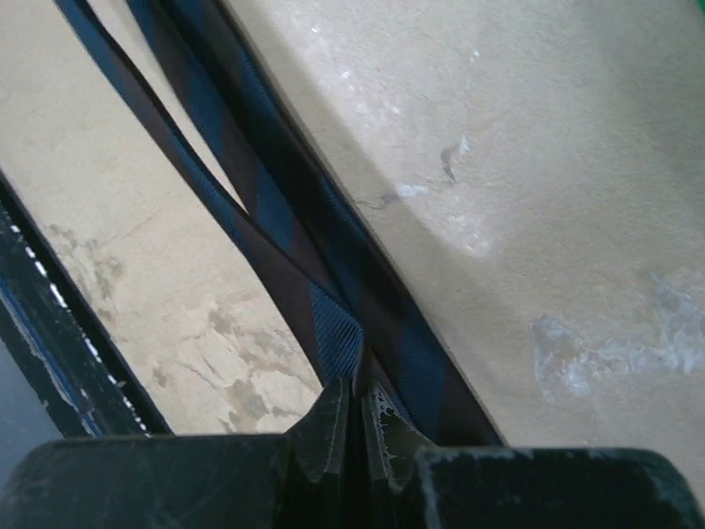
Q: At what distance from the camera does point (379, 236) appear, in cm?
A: 18.7 cm
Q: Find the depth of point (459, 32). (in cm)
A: 15.0 cm
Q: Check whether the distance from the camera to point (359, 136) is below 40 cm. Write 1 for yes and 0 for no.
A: 1
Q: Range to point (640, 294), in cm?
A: 14.4 cm
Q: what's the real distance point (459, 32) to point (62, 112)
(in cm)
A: 23.6 cm
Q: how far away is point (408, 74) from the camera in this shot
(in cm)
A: 16.3 cm
